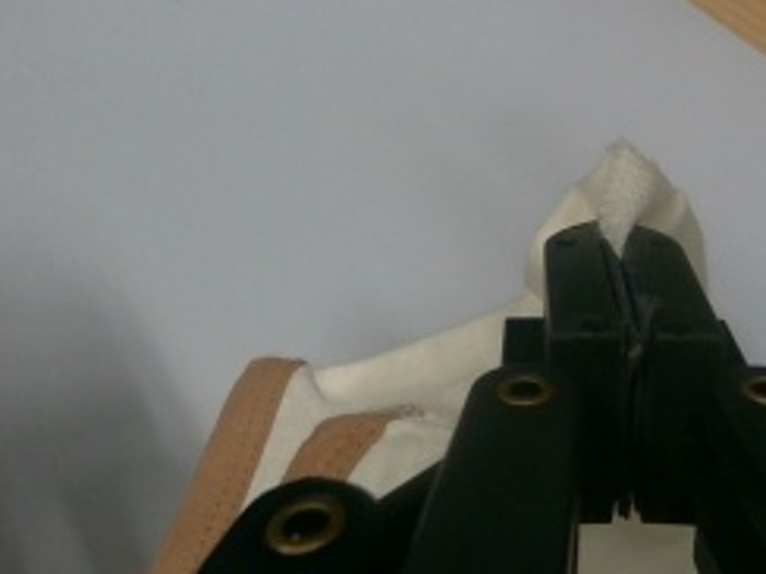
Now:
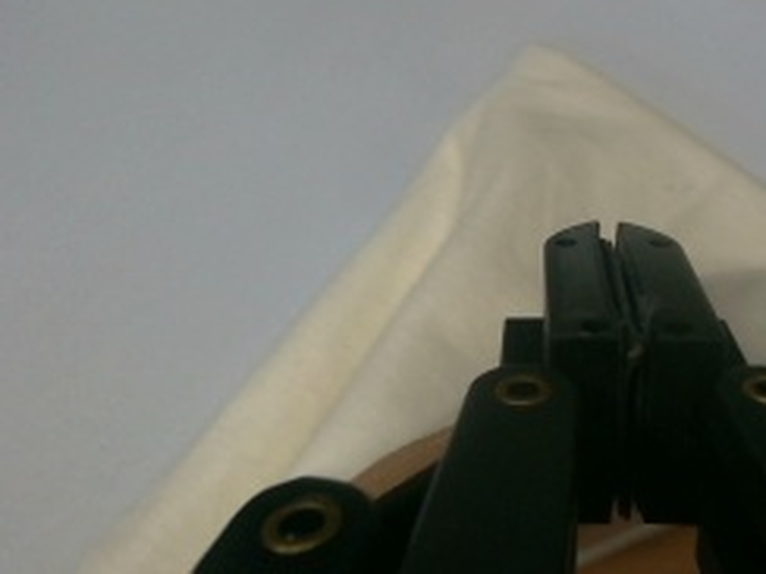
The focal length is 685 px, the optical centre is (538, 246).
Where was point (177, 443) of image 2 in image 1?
out of view
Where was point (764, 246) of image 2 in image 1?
out of view
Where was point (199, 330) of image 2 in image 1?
out of view
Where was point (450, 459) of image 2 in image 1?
on the gripper
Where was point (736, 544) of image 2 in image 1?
on the gripper
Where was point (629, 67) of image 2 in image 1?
out of view
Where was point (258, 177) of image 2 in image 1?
out of view
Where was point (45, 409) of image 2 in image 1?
out of view
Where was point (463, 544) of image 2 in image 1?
on the gripper
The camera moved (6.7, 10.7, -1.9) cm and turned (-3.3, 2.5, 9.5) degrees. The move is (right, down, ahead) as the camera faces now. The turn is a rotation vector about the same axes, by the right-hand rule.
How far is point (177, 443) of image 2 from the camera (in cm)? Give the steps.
Match in image 1: out of view, so can't triangulate
Depth ≈ 16.6 cm
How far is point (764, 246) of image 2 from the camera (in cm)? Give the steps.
Match in image 1: out of view, so can't triangulate
Depth ≈ 16.9 cm
